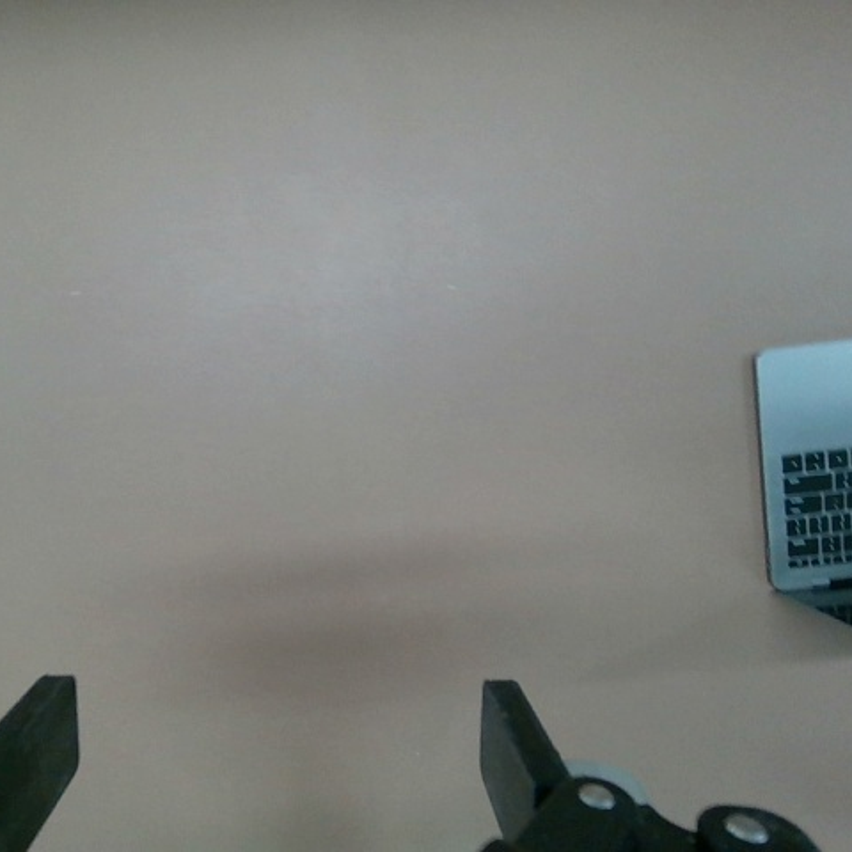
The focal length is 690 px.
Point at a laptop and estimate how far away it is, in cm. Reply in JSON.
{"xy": [833, 481], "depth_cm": 58.4}
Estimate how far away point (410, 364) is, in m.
0.594
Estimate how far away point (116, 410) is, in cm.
60.7
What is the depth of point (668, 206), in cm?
57.7
